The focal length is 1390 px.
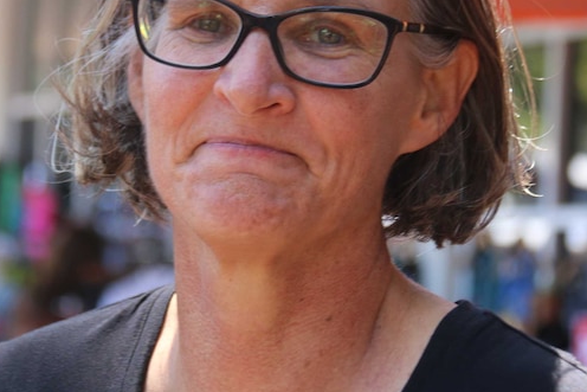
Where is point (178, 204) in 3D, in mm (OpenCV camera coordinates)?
(-125, 9, 1502)

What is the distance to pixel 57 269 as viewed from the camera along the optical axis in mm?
6196

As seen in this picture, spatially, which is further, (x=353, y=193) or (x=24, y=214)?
(x=24, y=214)

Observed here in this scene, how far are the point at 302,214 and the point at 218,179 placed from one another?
0.31 ft

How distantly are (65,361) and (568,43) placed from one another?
19.9 ft

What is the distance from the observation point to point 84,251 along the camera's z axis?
247 inches

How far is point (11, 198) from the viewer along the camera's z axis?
27.2 ft

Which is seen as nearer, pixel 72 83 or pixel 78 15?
pixel 72 83

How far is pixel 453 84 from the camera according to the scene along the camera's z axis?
5.24 feet

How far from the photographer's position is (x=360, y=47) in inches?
57.4

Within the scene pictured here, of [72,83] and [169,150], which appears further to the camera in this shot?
[72,83]

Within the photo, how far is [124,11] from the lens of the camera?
5.76 ft

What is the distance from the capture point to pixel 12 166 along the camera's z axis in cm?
830

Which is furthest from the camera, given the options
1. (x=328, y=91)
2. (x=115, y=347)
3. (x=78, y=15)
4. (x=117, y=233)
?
(x=78, y=15)

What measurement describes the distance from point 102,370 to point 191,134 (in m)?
0.38

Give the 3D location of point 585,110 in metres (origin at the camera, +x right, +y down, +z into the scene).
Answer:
(1.51, -0.44, 7.27)

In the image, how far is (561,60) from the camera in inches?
295

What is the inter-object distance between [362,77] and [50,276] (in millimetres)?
4898

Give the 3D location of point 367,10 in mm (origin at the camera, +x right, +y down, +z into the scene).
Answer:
(77, -194, 1450)

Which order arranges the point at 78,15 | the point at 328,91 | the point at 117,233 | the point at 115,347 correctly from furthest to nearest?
1. the point at 78,15
2. the point at 117,233
3. the point at 115,347
4. the point at 328,91

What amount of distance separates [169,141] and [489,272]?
579 centimetres

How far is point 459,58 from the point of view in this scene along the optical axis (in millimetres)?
1580

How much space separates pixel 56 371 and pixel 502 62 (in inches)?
26.2
